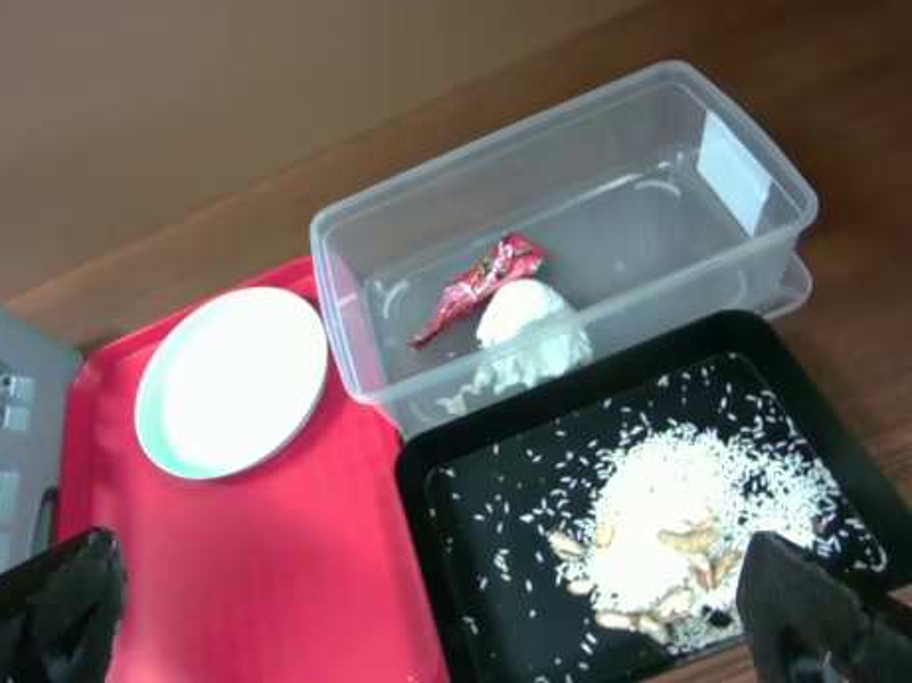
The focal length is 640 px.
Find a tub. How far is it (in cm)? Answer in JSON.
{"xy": [734, 169], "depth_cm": 45.9}
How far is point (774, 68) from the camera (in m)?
0.59
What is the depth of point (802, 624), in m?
0.08
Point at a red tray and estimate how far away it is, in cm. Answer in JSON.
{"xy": [242, 563], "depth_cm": 47.6}
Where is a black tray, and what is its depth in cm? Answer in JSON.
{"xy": [477, 545], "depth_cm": 43.2}
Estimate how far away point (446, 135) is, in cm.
66.9
